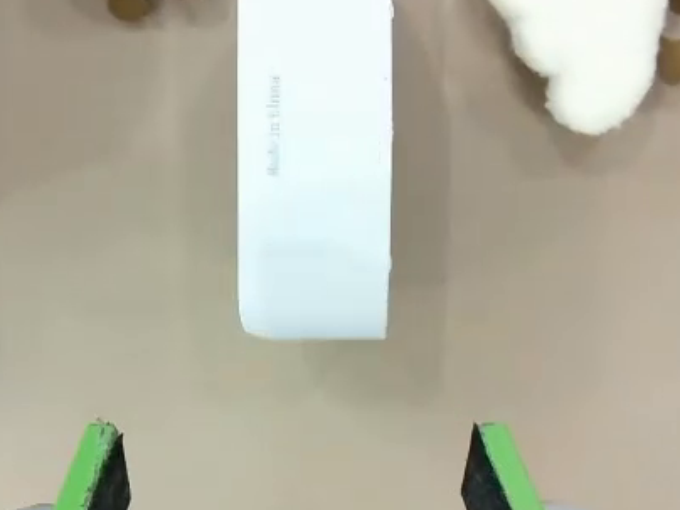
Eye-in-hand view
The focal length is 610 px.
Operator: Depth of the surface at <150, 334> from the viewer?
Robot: Approx. 26.9 centimetres.
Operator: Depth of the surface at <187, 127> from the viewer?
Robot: Approx. 25.6 centimetres.
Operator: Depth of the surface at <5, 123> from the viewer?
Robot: Approx. 26.4 centimetres.
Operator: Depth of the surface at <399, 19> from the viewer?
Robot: Approx. 24.3 centimetres.
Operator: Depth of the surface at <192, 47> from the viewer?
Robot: Approx. 25.2 centimetres.
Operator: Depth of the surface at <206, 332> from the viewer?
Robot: Approx. 26.6 centimetres.
